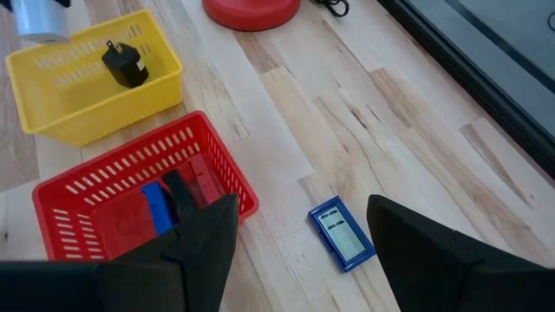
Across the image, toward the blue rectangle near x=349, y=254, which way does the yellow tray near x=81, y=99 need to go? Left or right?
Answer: Right.
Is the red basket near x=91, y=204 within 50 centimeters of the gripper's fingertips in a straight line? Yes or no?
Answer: Yes.
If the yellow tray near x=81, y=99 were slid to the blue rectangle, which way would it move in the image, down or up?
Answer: Down.
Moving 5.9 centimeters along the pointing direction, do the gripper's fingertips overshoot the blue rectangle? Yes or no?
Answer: No.
